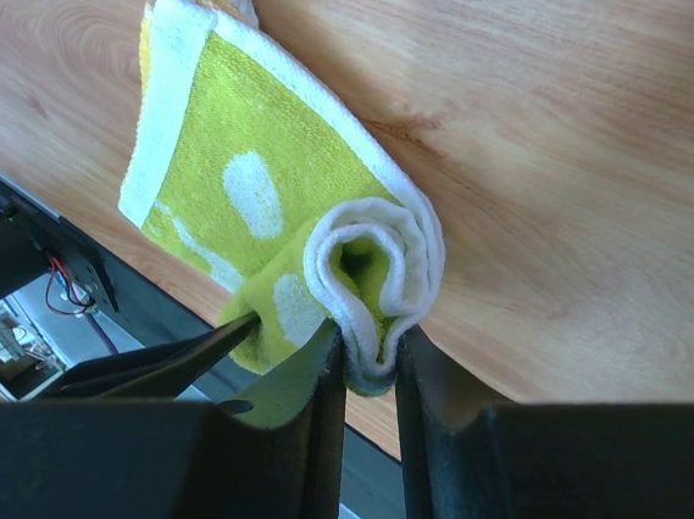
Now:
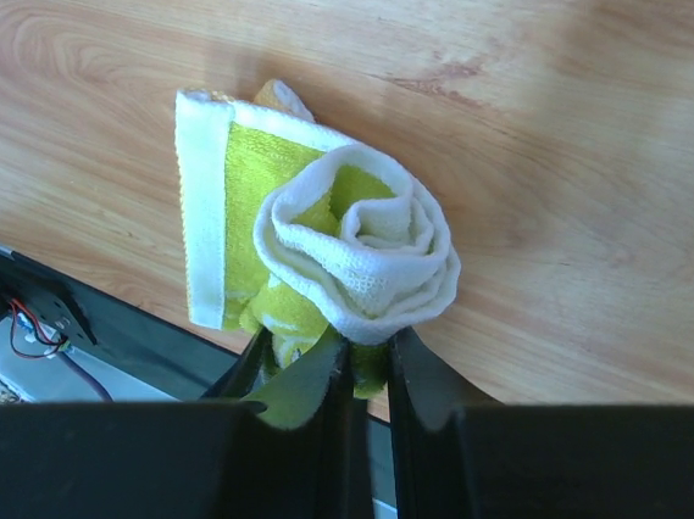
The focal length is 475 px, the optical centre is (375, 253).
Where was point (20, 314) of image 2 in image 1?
[58, 273]
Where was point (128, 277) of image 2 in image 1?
[150, 255]
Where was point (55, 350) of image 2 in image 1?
[83, 310]
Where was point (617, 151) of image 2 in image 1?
[552, 214]
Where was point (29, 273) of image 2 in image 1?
[70, 237]
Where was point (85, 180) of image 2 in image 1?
[123, 164]
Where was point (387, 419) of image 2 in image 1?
[358, 428]
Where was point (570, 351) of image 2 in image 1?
[514, 391]
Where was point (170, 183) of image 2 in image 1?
hidden
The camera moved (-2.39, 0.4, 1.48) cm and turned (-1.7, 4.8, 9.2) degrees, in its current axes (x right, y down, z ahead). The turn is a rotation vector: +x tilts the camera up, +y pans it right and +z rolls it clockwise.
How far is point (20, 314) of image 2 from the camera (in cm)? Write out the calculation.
Same point in image 1: (58, 273)
Lens distortion: small
Corrected for the turn = (58, 273) rotated by (1.7, -4.8, -9.2) degrees = (5, 316)
Parallax in x = 5 - 20 = -15 px
Pixels from centre = 5 - 375 = -370 px
Depth = (focal length * move right - pixels from centre * move ahead) / parallax = (475 * (-2.39) - (-370) * 1.48) / (-15) = (-1135.25 - (-547.6)) / (-15) = -587.65 / (-15) = 39.2 cm
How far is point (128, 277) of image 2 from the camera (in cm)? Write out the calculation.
Same point in image 1: (150, 255)
Lens distortion: small
Corrected for the turn = (150, 255) rotated by (1.7, -4.8, -9.2) degrees = (102, 282)
Parallax in x = 102 - 128 = -26 px
Pixels from centre = 102 - 375 = -273 px
Depth = (focal length * move right - pixels from centre * move ahead) / parallax = (475 * (-2.39) - (-273) * 1.48) / (-26) = (-1135.25 - (-404.04)) / (-26) = -731.21 / (-26) = 28.1 cm
